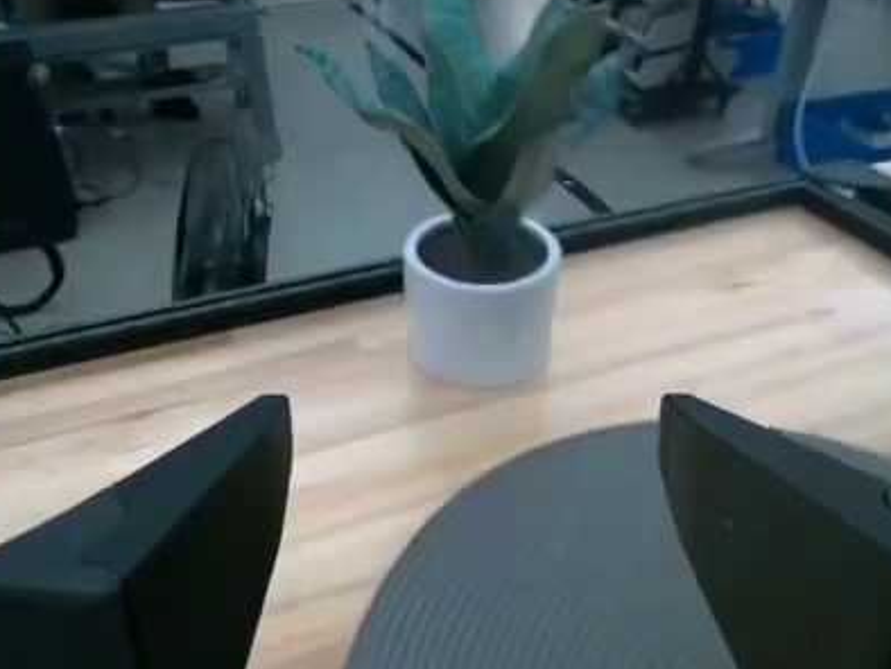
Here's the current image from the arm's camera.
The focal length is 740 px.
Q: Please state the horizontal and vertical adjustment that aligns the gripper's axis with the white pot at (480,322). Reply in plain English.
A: The alignment correction needed for the white pot at (480,322) in gripper coordinates is 2.8 cm to the right and 9.8 cm down.
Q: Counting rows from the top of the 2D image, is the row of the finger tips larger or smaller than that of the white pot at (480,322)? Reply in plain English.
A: The row number is larger for the finger tips.
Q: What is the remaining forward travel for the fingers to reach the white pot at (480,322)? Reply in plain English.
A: The forward distance from the fingertips along the approach axis to the white pot is 29.7 cm.
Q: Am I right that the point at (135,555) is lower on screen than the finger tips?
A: Yes.
